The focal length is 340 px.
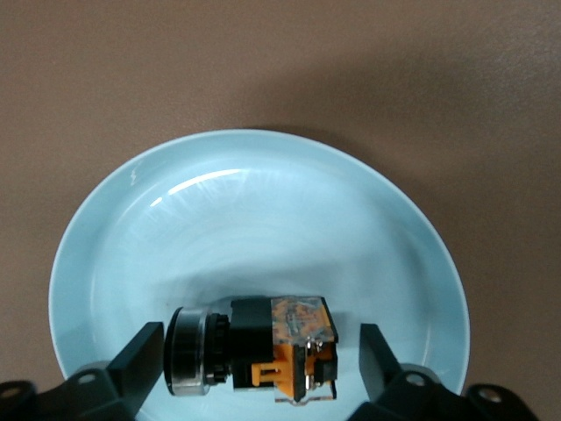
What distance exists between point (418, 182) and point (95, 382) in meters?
0.137

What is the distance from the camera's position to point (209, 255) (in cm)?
15.5

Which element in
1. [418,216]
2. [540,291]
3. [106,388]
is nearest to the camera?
[106,388]

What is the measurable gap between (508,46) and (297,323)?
0.134 m

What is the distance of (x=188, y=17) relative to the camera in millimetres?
137

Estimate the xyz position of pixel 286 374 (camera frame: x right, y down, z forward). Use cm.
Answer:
(0.1, 6.0, 12.7)

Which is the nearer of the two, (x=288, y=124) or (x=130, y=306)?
(x=288, y=124)

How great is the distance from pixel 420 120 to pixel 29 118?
0.173 metres

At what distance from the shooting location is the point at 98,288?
0.161 meters

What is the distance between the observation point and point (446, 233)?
0.147 meters

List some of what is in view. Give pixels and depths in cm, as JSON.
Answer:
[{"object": "light blue plate", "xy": [264, 220], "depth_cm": 14.7}, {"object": "orange switch", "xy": [278, 350], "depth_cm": 12.7}]

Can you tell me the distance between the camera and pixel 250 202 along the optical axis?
145 millimetres

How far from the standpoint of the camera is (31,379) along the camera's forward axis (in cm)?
18.9

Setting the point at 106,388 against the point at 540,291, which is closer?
the point at 106,388

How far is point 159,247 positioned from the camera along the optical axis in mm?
156

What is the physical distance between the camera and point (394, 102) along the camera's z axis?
137 millimetres

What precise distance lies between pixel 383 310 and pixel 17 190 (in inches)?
7.17

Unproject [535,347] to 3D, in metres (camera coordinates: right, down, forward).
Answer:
(0.115, 0.061, 0.154)
